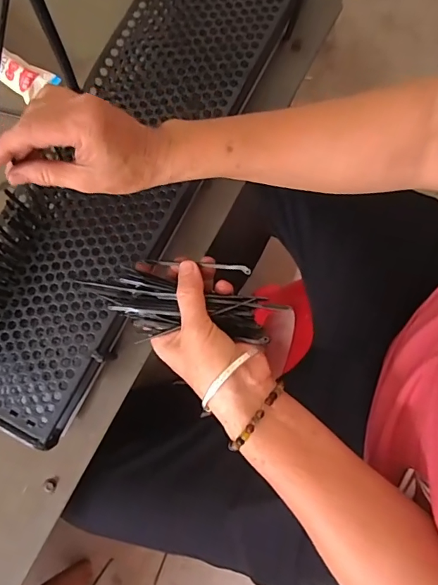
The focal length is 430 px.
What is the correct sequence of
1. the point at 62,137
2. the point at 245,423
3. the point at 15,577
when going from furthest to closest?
the point at 15,577 > the point at 245,423 > the point at 62,137

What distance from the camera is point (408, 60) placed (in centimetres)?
118.8

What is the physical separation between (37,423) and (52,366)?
5.0 cm

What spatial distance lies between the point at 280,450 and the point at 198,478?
17.8 cm

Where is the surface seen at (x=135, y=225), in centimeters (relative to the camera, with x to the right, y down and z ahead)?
(-8.0, -6.3, 39.8)

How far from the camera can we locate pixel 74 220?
1.291 feet

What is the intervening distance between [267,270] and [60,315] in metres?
0.69

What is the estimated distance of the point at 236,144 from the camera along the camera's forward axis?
334mm

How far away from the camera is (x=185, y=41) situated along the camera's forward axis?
0.43 metres

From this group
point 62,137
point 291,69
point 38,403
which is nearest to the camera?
point 62,137

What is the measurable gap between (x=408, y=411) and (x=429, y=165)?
190 millimetres

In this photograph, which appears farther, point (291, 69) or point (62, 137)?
point (291, 69)

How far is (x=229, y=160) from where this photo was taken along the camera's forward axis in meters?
0.34

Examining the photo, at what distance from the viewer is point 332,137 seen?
1.103 feet

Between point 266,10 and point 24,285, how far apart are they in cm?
36.5

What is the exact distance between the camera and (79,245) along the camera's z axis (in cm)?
38.8

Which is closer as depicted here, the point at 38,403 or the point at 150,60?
the point at 38,403

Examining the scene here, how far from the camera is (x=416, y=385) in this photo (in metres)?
0.37

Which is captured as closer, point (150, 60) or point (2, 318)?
point (2, 318)

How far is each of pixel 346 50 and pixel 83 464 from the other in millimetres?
1178

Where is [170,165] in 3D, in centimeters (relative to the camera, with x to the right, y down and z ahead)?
(-3.9, -9.9, 33.4)

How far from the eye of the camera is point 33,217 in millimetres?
384

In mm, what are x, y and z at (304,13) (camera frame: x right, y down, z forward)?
(102, -344, 539)
